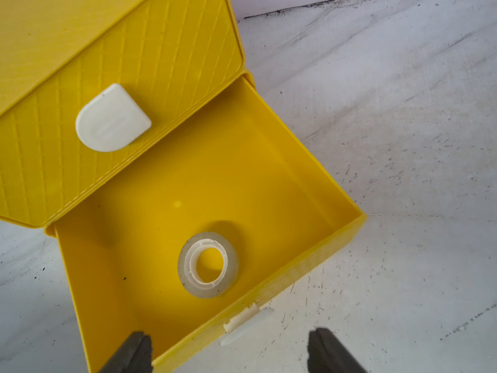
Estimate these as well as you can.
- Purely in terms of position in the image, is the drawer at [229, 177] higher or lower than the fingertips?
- higher
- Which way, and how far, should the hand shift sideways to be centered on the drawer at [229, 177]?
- 0.1 centimeters to the right
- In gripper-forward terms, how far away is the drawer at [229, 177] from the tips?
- 16.1 centimeters
